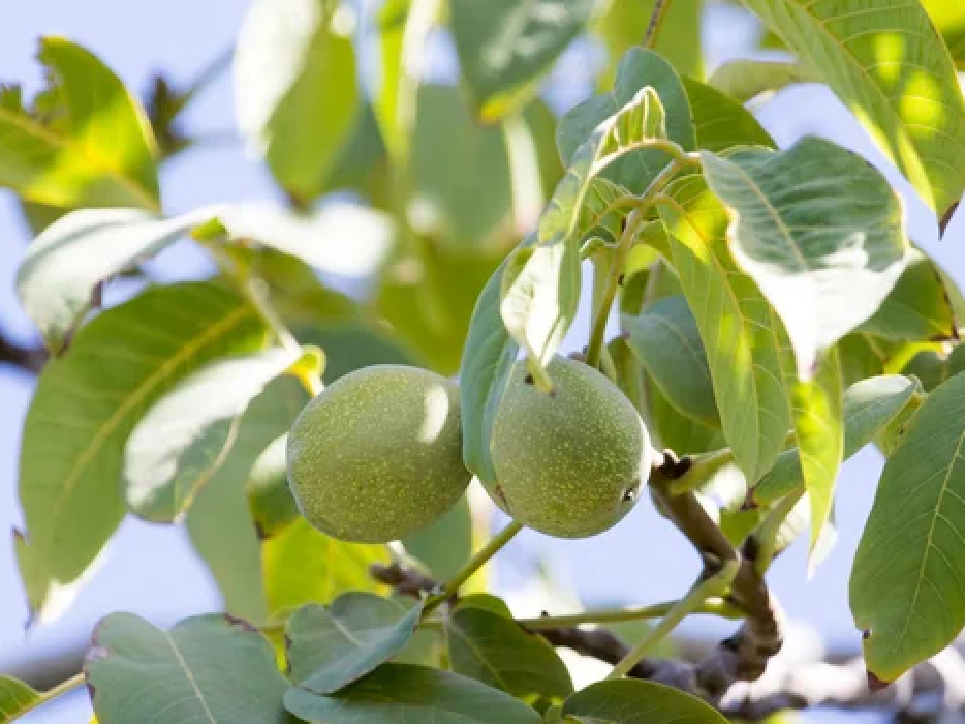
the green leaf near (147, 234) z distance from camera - 26.7 inches
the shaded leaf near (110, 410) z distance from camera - 29.8 inches
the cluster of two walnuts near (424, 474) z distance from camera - 23.8 inches
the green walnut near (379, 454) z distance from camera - 23.7 inches
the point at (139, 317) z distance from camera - 30.2 inches
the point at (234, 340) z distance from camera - 30.9 inches
